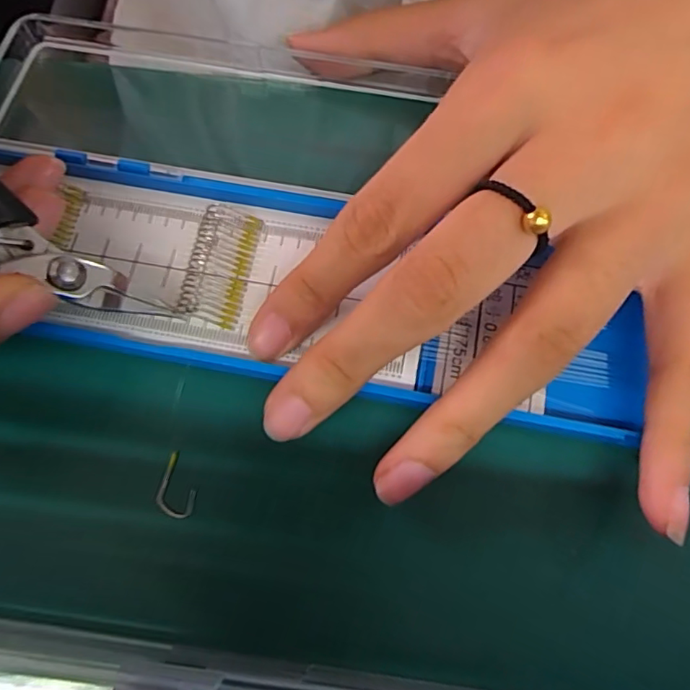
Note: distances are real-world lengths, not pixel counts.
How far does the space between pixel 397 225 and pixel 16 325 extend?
0.089 meters

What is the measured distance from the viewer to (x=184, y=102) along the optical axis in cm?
26.3

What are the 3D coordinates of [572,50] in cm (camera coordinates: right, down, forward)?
(4.8, -6.3, 11.9)

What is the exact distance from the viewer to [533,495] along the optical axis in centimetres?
14.3

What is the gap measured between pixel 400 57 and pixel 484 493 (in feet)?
0.442

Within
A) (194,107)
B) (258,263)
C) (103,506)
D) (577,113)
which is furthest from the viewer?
(194,107)

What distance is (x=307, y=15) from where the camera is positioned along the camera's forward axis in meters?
0.193

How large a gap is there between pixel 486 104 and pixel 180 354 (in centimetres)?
9.5

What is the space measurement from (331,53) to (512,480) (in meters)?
0.142

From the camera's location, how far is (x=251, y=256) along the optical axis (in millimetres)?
164

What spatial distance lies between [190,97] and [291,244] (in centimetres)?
13.7

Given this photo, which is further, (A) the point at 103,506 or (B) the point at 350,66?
(B) the point at 350,66

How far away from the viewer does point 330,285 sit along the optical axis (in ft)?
0.469

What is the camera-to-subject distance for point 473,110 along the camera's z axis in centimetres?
12.4

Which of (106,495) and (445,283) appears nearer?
(445,283)

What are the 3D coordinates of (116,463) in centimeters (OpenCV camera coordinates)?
(-5.9, 3.1, 14.4)

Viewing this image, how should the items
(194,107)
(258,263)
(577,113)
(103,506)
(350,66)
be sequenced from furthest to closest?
1. (194,107)
2. (350,66)
3. (258,263)
4. (103,506)
5. (577,113)

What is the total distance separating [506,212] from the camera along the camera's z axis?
4.64 inches

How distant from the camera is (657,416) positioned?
13.0 centimetres

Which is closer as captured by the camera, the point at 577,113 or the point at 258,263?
the point at 577,113

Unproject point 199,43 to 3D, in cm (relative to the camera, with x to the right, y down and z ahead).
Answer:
(-5.8, -12.0, 22.2)

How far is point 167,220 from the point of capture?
0.550ft

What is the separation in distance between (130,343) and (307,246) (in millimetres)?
57
